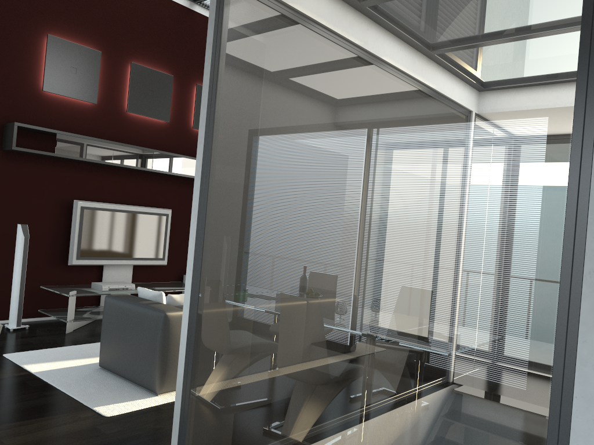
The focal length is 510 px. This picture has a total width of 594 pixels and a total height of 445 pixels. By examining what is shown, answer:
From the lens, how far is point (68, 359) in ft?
15.5

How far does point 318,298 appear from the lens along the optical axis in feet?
6.80

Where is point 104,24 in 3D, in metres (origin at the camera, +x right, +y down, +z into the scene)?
(-2.49, -2.57, 6.66)

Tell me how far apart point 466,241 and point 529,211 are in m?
0.22

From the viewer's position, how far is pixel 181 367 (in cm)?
261

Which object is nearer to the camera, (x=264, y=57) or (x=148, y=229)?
(x=264, y=57)

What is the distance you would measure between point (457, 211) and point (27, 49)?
19.5 feet

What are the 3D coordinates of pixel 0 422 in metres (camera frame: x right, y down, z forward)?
(-1.88, 1.27, 3.27)

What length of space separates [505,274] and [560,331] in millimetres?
221

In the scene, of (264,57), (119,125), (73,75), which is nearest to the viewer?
(264,57)

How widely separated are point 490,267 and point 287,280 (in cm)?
86

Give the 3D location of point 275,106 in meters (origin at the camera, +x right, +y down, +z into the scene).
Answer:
(-0.09, -0.52, 2.30)

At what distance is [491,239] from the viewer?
164cm

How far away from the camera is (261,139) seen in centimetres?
234

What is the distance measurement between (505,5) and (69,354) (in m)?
4.70

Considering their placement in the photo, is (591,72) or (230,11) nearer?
(591,72)

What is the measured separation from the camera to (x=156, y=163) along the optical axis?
7017 mm

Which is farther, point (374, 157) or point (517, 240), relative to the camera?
point (374, 157)

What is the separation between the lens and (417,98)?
184cm

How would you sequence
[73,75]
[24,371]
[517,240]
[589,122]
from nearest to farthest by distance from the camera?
[589,122], [517,240], [24,371], [73,75]

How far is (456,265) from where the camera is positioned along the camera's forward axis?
5.60 ft

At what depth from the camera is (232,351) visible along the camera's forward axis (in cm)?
238

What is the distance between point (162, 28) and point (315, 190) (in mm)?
6146
